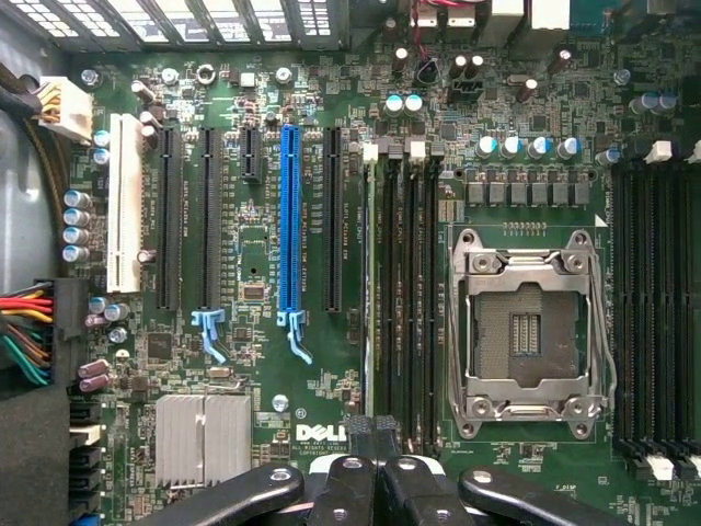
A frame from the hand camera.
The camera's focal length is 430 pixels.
### What's the range from the camera to the CPU socket located at (525, 328) (millimetres)? Use a full sentence.
Seen from the camera, the CPU socket located at (525, 328) lies at a depth of 214 millimetres.

### Please determine how far apart the ram located at (368, 297) and the spot at (116, 404) are. Use millimetres. Use a full sentence.
The straight-line distance between the ram located at (368, 297) and the spot at (116, 404) is 141 millimetres.

### Which has the larger distance to the camera, the spot at (274, 496) or the spot at (560, 94)? Use a full sentence.
Of the spot at (274, 496) and the spot at (560, 94), the one with the larger depth is the spot at (560, 94).

### Estimate how far from the lens the spot at (659, 87) is. Use millimetres. Use a full sentence.
The spot at (659, 87) sits 218 millimetres from the camera.

### Based on this photo, what's the distance between the CPU socket located at (525, 328) and the spot at (517, 395) (millimetres)? Use a full sentence.
The 3D distance between the CPU socket located at (525, 328) and the spot at (517, 395) comes to 33 millimetres.

